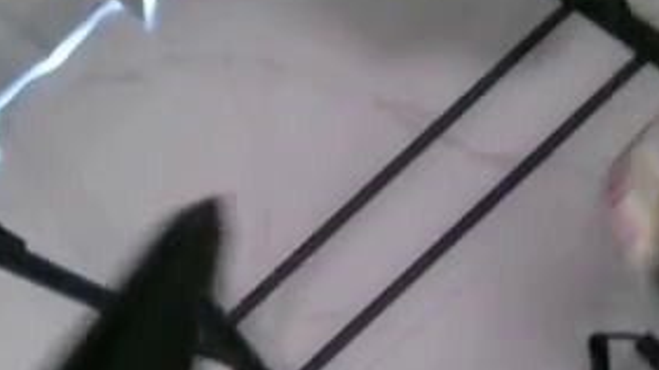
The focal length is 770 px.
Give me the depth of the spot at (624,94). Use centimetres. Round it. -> ~105 cm
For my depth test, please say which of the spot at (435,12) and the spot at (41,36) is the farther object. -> The spot at (41,36)
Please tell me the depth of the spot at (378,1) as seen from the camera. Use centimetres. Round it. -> ~129 cm
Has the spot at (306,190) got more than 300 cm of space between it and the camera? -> No
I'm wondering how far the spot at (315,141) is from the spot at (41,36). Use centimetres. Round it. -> ~63 cm
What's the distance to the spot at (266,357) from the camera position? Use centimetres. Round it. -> ~108 cm
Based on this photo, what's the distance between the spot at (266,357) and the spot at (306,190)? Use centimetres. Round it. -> ~26 cm
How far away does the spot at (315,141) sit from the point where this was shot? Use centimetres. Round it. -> ~121 cm
